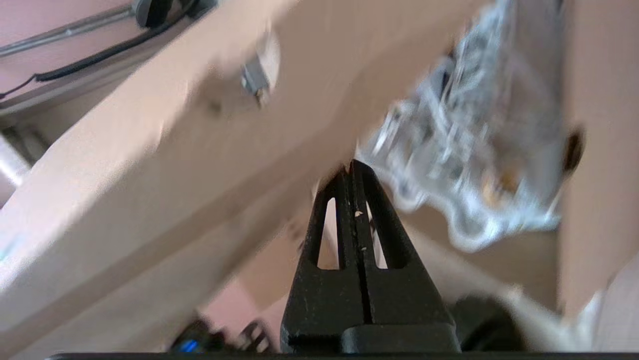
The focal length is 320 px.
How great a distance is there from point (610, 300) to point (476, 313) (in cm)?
21.8

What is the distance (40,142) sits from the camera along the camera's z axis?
0.784 metres

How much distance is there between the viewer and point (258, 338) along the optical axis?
726mm

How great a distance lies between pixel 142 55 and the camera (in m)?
0.792

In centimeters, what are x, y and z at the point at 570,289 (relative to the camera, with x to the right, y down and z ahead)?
(17.8, 7.7, 22.5)

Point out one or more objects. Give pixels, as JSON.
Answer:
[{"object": "lid", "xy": [150, 175]}]

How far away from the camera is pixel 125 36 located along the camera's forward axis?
0.775 m

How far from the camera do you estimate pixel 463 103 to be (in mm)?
257

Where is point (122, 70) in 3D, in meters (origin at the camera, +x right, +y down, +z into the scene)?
(-0.486, -0.273, 0.788)

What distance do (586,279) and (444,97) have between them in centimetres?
17.3

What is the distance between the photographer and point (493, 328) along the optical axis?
501mm

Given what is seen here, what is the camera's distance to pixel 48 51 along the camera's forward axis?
2.371 feet

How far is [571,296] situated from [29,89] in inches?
39.43

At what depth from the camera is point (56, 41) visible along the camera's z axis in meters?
0.726
